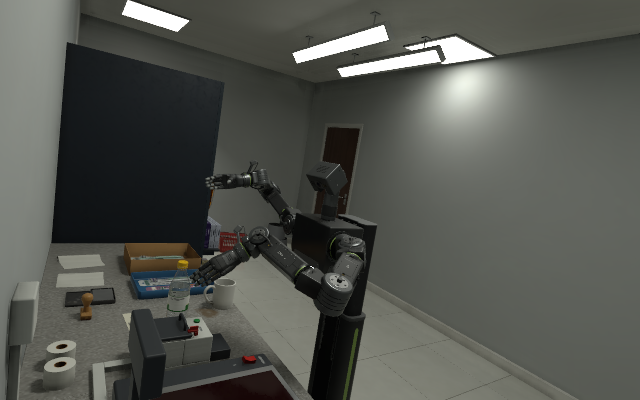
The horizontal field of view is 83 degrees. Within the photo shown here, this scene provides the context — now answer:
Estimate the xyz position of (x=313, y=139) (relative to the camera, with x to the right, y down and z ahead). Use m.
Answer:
(-0.105, -0.974, 5.848)

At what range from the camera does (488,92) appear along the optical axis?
11.099 ft

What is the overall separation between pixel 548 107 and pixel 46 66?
3272 millimetres

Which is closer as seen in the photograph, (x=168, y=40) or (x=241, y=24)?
(x=241, y=24)

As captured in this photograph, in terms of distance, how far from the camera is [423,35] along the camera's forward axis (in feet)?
10.34

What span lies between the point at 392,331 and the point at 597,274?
5.640 ft

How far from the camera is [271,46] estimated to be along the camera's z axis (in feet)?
13.91

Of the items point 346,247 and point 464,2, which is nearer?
point 346,247

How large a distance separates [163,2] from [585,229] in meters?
4.04

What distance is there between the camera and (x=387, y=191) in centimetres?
438.5

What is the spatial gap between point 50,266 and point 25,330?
1019 mm

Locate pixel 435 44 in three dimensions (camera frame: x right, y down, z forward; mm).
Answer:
(1036, -1394, 3258)

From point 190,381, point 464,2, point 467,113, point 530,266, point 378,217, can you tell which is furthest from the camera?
point 378,217

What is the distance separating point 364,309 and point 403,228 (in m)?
1.00

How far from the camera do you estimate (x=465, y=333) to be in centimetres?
340.8

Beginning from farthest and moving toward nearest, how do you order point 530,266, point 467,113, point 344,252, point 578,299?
point 467,113 → point 530,266 → point 578,299 → point 344,252

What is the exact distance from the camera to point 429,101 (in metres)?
3.95

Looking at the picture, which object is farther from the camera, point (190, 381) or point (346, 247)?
point (346, 247)

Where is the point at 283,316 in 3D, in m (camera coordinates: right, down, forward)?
(-0.343, 1.095, 3.415)

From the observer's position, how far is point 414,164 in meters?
4.06

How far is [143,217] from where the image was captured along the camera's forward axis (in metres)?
2.01

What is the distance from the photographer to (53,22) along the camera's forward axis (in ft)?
3.28

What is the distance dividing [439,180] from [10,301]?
11.890 feet
